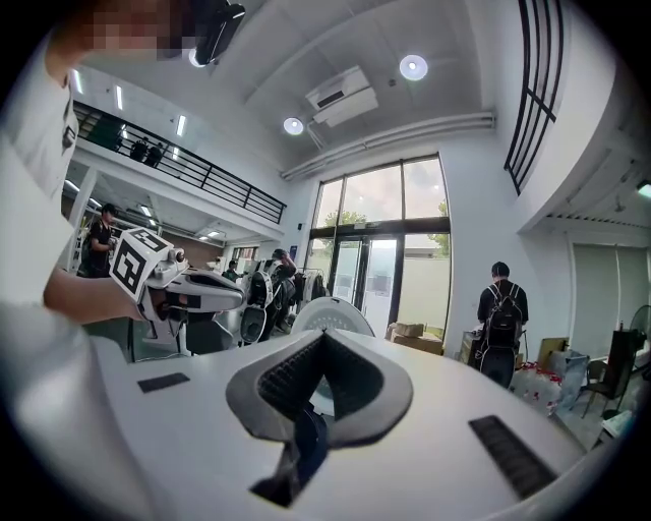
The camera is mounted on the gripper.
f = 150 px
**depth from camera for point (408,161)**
around 3.23 meters

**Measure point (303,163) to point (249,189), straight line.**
around 1.79 meters

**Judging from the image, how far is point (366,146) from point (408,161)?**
around 1.11 meters

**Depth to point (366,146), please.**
around 3.34 meters

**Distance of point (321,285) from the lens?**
around 3.39 meters

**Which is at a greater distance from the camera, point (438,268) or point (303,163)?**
point (303,163)

